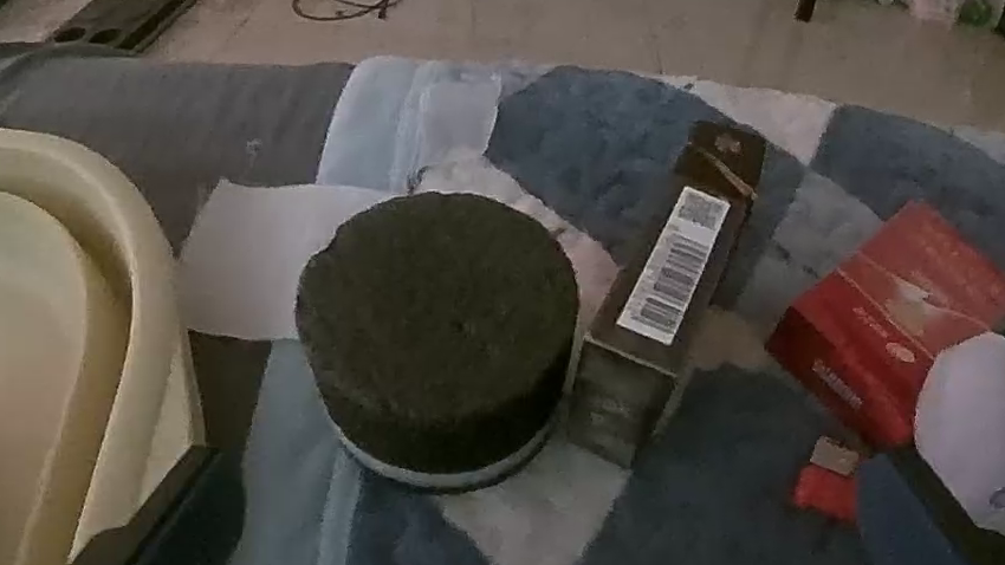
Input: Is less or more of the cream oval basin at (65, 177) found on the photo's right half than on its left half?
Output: Less
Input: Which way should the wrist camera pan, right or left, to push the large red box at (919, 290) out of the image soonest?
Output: Left
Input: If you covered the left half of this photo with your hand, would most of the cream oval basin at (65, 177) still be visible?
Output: No
